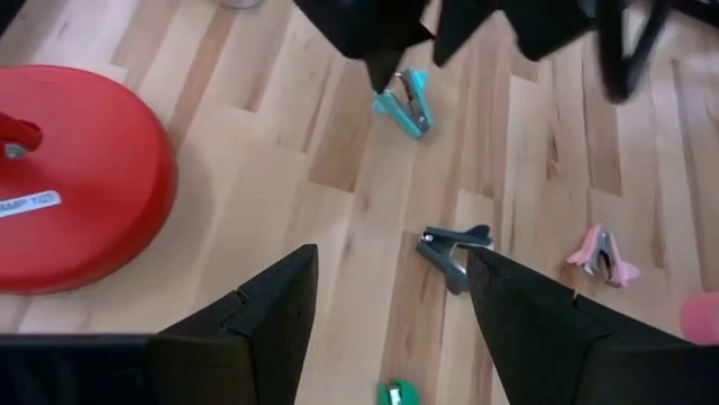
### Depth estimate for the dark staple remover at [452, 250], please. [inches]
About 11.0 in.

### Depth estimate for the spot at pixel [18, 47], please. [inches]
About 10.2 in.

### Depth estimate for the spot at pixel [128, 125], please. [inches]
About 9.4 in.

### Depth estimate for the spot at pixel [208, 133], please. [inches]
About 10.9 in.

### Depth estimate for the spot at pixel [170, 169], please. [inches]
About 9.7 in.

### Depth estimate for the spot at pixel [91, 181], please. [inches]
About 8.7 in.

